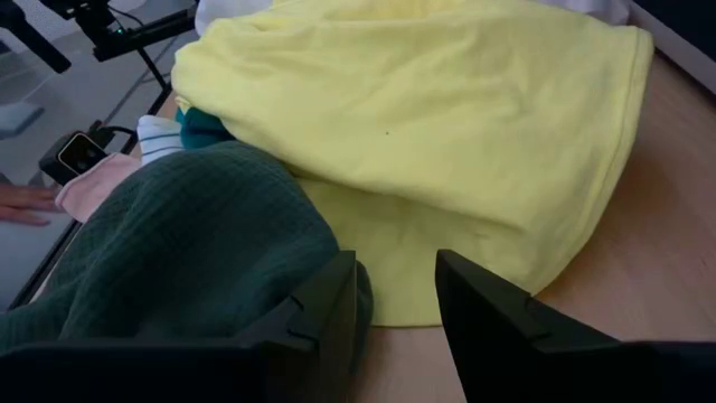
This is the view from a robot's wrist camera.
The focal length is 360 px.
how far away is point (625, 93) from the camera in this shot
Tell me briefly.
178 millimeters, roughly.

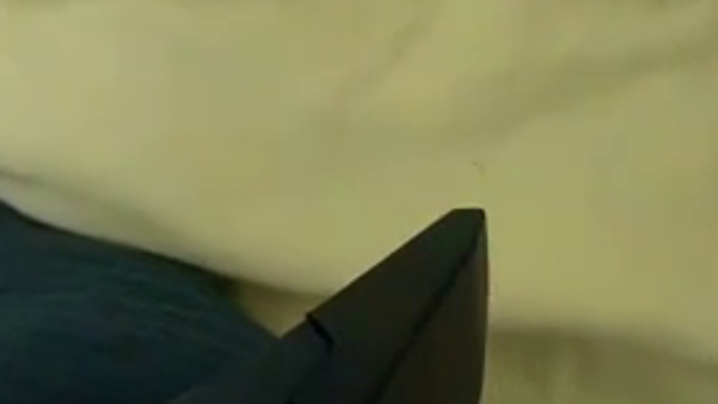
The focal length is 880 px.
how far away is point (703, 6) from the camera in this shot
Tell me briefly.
200 millimeters, roughly.

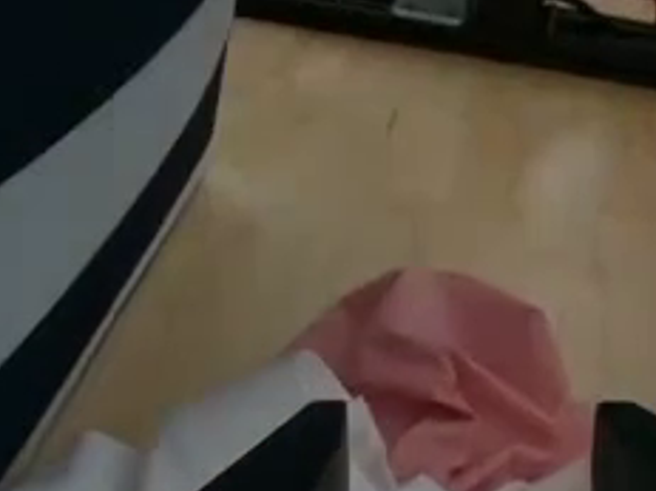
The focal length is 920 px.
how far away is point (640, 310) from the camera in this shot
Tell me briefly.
442 millimeters, roughly.

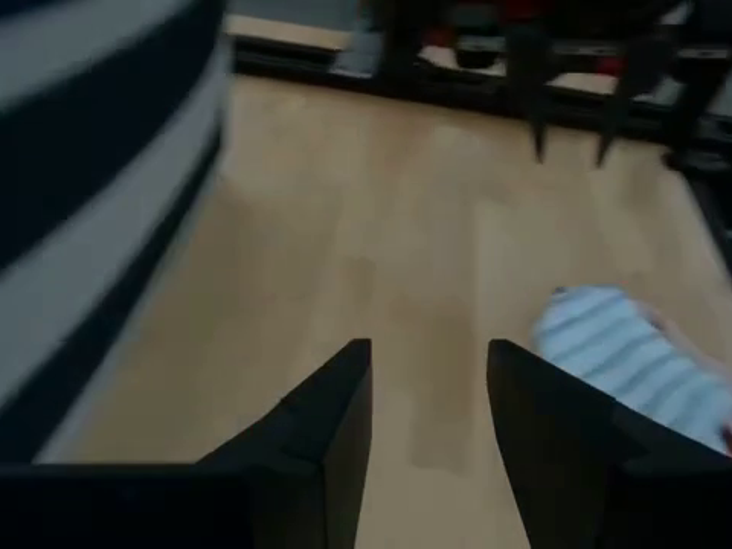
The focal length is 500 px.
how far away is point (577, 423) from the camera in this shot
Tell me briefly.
67 millimeters, roughly.

